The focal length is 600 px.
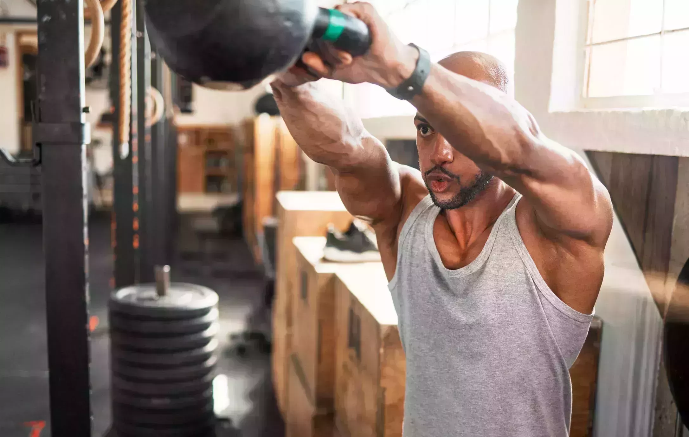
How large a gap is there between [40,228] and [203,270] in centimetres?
363

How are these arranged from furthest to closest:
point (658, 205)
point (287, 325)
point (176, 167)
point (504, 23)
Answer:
point (176, 167)
point (287, 325)
point (504, 23)
point (658, 205)

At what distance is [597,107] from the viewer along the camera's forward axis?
1.60m

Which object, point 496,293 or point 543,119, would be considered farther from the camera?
point 543,119

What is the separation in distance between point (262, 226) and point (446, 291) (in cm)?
464

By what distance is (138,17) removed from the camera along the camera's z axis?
330 centimetres

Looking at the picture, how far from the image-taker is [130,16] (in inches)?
75.4

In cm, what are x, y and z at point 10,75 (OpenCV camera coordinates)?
(-518, -221, 925)

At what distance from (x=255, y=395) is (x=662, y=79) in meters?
2.46

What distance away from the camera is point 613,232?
1.48m

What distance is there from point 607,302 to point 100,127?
9.27 m

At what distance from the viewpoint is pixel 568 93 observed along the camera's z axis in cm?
167

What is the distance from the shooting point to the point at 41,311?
4309mm

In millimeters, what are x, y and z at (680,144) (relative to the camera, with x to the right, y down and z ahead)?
(666, -146, 1180)

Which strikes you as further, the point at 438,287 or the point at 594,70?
the point at 594,70

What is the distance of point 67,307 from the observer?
1.63m

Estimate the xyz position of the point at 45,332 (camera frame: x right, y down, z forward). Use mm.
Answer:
(-1940, 740, 3871)

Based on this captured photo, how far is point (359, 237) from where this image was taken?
7.50 ft

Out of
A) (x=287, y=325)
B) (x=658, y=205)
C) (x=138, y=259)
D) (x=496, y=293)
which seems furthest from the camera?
(x=138, y=259)

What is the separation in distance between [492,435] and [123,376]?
5.49 feet

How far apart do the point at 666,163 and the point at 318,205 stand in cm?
173

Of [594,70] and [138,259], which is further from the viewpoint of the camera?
[138,259]

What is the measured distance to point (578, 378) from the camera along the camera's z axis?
150 centimetres
